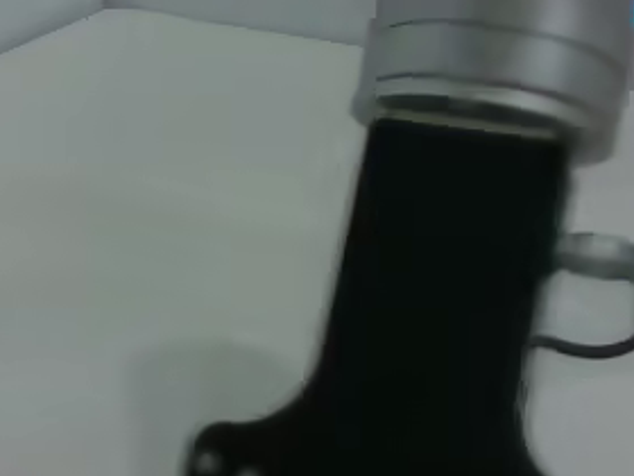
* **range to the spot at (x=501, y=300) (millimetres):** 256
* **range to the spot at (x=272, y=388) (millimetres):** 504
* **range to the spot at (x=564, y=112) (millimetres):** 255
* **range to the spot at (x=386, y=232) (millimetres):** 258
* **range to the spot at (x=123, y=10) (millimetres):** 985
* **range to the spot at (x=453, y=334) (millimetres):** 256
